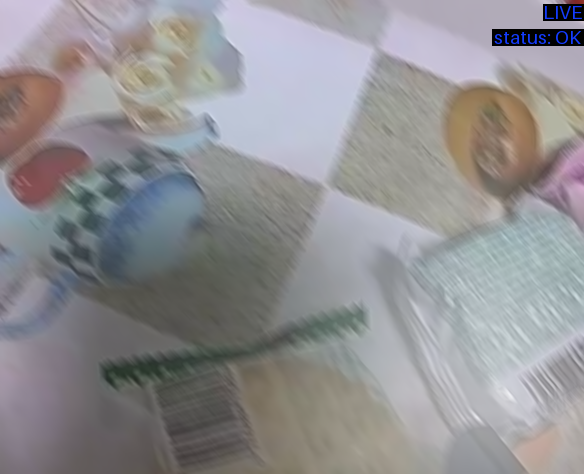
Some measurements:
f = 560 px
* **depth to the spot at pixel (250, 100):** 18.4 centimeters
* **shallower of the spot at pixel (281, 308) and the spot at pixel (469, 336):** The spot at pixel (469, 336)
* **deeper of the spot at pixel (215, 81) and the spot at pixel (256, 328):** The spot at pixel (215, 81)
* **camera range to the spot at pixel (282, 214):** 16.3 centimeters
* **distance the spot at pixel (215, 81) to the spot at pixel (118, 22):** 4.9 centimeters
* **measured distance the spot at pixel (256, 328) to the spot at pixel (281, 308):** 0.9 centimeters
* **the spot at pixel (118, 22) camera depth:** 19.3 centimeters
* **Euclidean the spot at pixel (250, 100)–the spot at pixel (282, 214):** 4.6 centimeters
